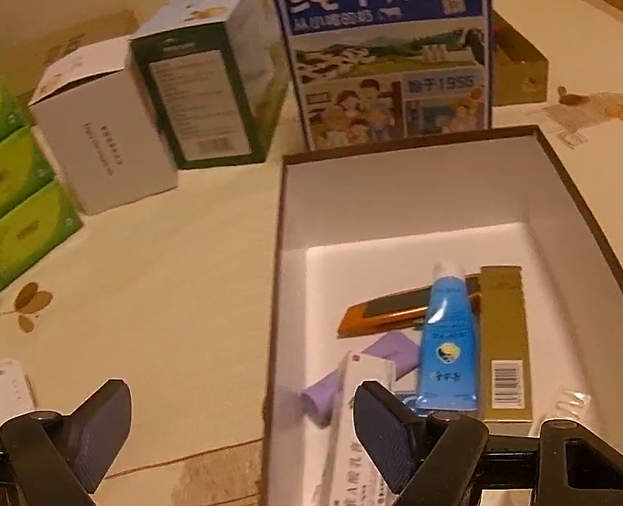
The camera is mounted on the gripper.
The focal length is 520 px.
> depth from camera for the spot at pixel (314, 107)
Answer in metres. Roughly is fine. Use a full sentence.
The depth of the spot at pixel (314, 107) is 0.58 metres.
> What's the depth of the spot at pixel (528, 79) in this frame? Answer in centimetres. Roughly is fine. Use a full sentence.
From the viewpoint of this photo, the spot at pixel (528, 79) is 69 centimetres away.
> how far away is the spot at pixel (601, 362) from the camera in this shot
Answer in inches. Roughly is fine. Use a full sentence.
The spot at pixel (601, 362) has a depth from the camera of 14 inches.
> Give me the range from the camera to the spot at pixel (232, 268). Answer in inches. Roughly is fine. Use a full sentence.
Looking through the camera, the spot at pixel (232, 268) is about 22 inches away.
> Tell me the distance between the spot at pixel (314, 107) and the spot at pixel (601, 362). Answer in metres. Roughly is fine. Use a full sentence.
As the crow flies, the spot at pixel (314, 107) to the spot at pixel (601, 362) is 0.40 metres.
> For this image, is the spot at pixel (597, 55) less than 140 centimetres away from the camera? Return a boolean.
true
